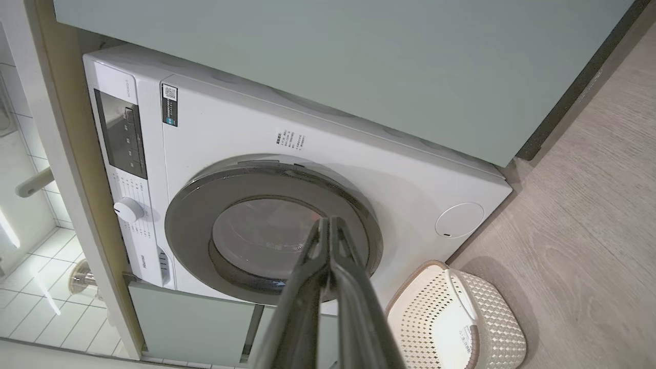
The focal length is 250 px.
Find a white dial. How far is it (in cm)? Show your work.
Location: (128, 209)
Opposite edges: (120, 199), (136, 220)
Apparent span = sqrt((136 - 120)**2 + (220 - 199)**2) = 26 px
True span ~ 5.4 cm
Depth = focal length * true span / apparent span = 250 * 5.4 / 26 = 51.9 cm
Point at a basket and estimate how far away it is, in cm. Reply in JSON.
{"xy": [454, 327], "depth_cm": 60.7}
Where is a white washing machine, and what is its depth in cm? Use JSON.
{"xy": [238, 162], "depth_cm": 45.6}
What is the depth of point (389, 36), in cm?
35.4
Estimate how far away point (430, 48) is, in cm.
36.4
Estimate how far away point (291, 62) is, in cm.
36.8
